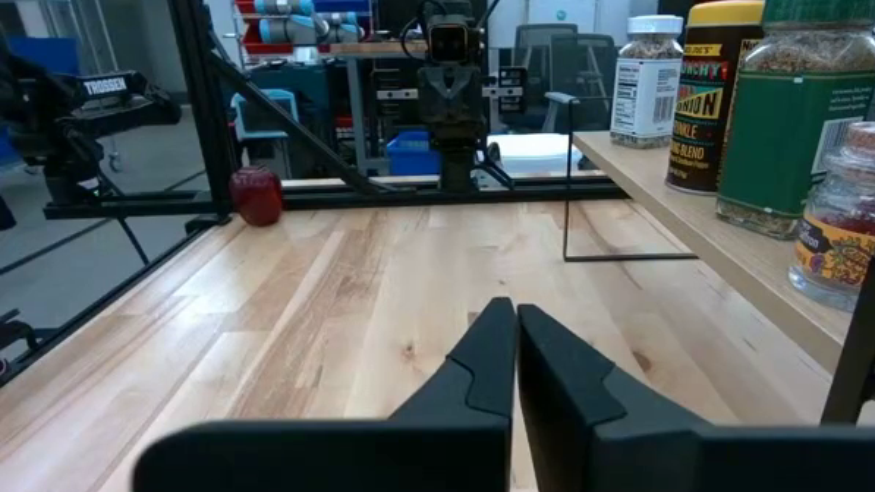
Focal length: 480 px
Question: Turning the image 90 degrees clockwise, in which half would the dark-lidded jar @ 871,213 land, top or bottom?
[A] bottom
[B] top
Answer: A

Question: Which direction, left or right, do you sweep the green-lidded jar @ 809,73 to get it closer to the gripper, as the camera sees it?
[A] left
[B] right
Answer: A

